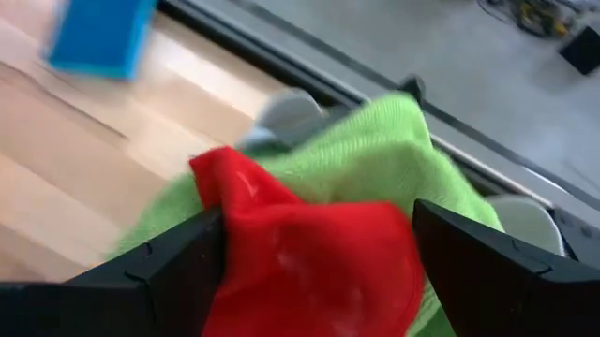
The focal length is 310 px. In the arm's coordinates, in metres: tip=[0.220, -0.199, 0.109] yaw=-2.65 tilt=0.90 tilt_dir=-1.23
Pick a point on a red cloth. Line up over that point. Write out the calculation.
Red cloth: at (309, 253)
Spot straight below the gripper: (327, 217)
Error right in the image ≈ -0.008 m
Error up in the image ≈ -0.015 m
Image right, in the arm's axes = (cos(yaw), sin(yaw)) = (cos(-2.65), sin(-2.65)) = (-0.882, -0.472)
Image up, in the arm's axes = (-sin(yaw), cos(yaw)) = (0.472, -0.882)
Move = error right × image right + error up × image up = -0.008 × (-0.882, -0.472) + (-0.015) × (0.472, -0.882) = (0.000, 0.017) m
Target = tip + move = (0.220, -0.199) + (0.000, 0.017) = (0.220, -0.182) m
Distance to move = √(0.000² + 0.017²) = 0.017 m
Already lined up (within 0.02 m)? 0.017 < 0.02, so yes
